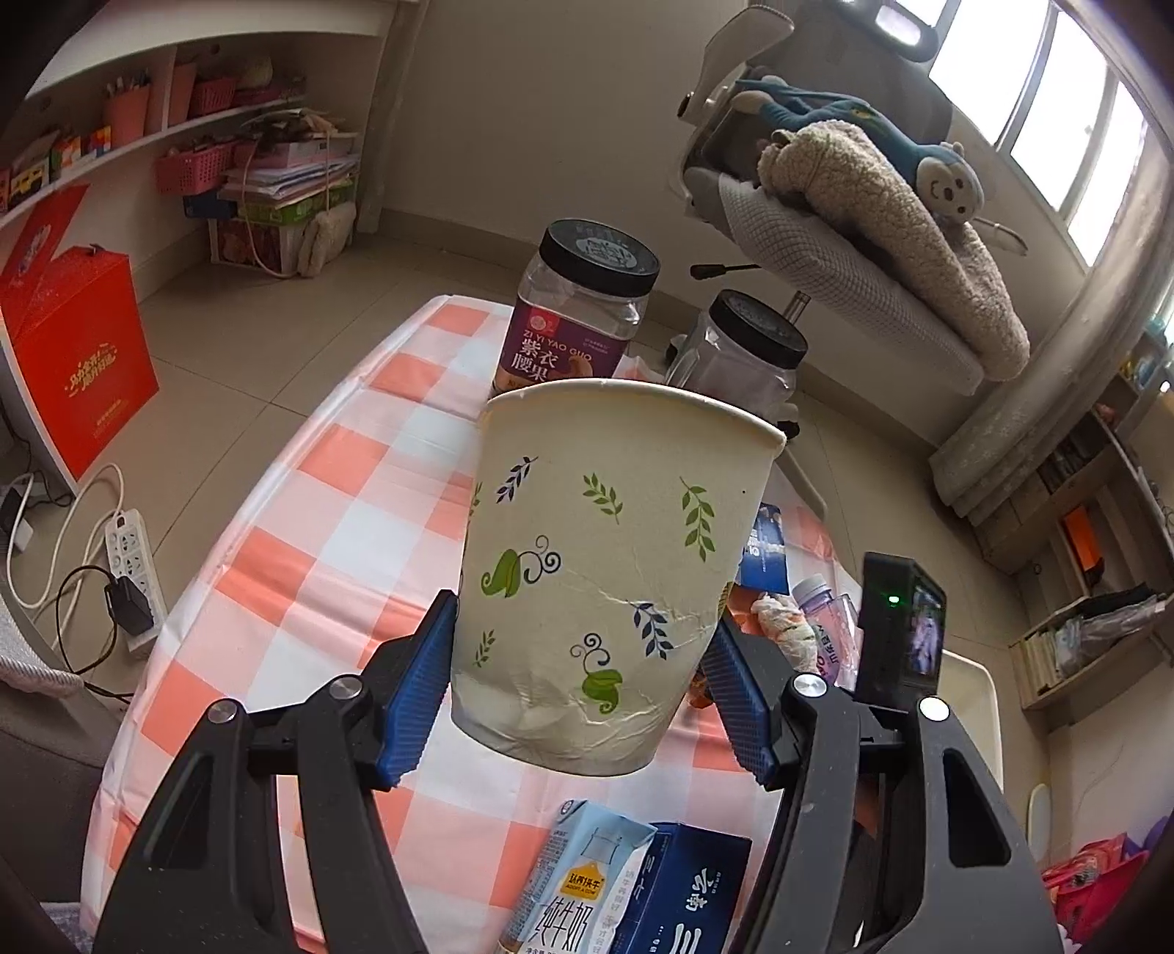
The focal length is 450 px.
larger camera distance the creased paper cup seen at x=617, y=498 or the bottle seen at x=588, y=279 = bottle
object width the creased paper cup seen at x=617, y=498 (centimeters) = 6
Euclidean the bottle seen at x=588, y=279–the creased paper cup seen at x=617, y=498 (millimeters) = 254
